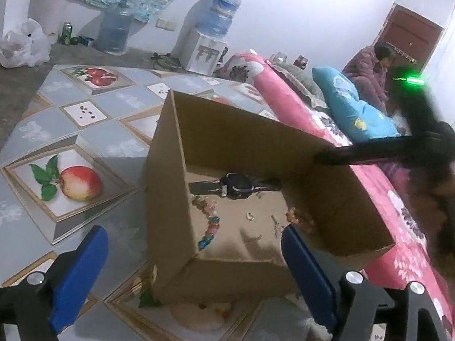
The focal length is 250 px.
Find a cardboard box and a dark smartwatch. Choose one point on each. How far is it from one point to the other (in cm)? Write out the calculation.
Cardboard box: at (204, 140), depth ~ 35.5 cm
Dark smartwatch: at (235, 185), depth ~ 36.6 cm
Offset in the image plane ~ 8.1 cm
Depth offset = 36.6 - 35.5 = 1.1 cm
Distance = sqrt(offset in the image plane**2 + depth offset**2) = sqrt(8.1**2 + 1.1**2) = 8.2 cm
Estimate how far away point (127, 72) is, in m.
0.541
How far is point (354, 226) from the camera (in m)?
0.311
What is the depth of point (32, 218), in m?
0.219
